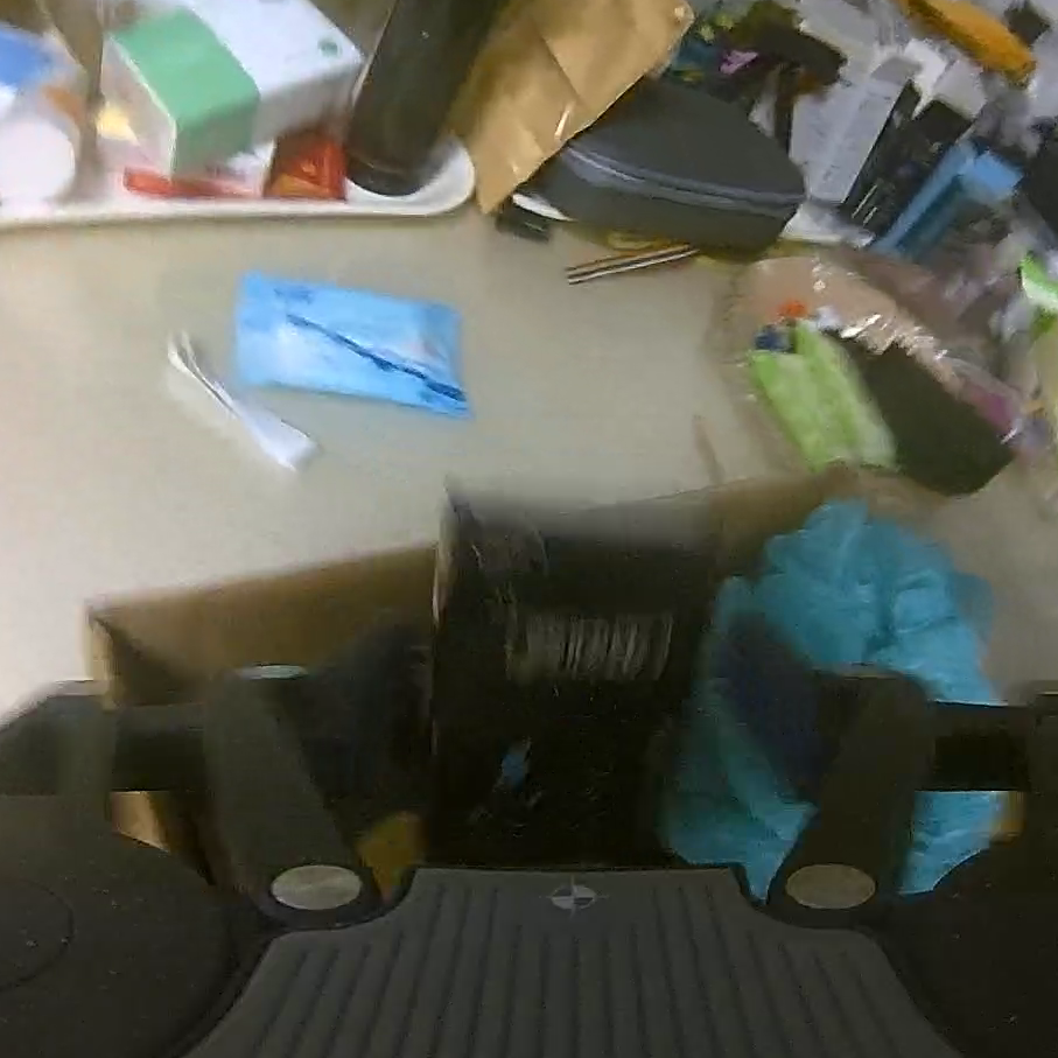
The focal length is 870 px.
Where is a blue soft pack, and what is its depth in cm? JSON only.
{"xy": [302, 335], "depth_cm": 42.8}
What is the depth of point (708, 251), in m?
0.665
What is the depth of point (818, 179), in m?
0.748
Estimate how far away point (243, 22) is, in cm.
43.4
